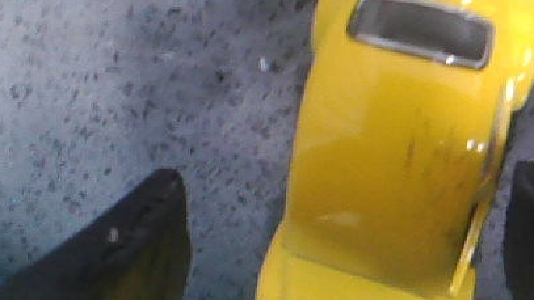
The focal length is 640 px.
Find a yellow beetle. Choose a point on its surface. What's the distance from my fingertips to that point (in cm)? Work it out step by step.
Where the fingertips would meet: pixel (338, 244), depth: about 11.6 cm
Yellow beetle: pixel (428, 33), depth: about 10.8 cm
Ahead = object depth - fingertip depth = 10.8 - 11.6 = -0.8 cm
Right of the fingertips: about 1.5 cm
Down from the fingertips: about -3.8 cm
Total distance = sqrt(ahead^2 + right^2 + down^2) = sqrt((-0.8)^2 + 1.5^2 + (-3.8)^2) = 4.2 cm
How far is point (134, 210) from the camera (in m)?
0.092
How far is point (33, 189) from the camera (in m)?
0.177
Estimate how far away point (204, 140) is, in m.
0.162
